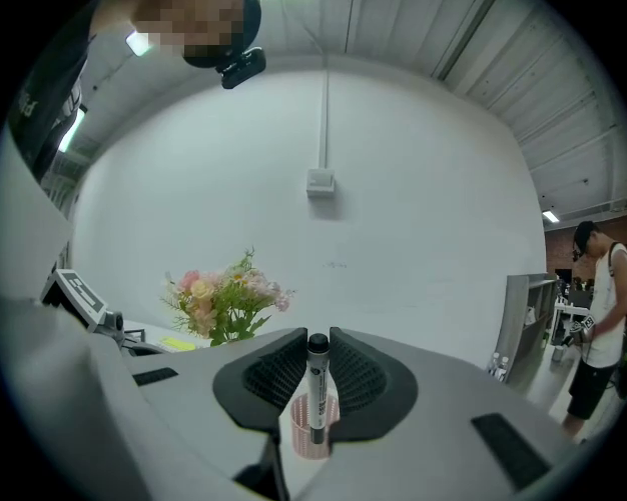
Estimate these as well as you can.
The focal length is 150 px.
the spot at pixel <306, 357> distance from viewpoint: 98 mm
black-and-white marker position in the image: <317, 385>
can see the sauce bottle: no
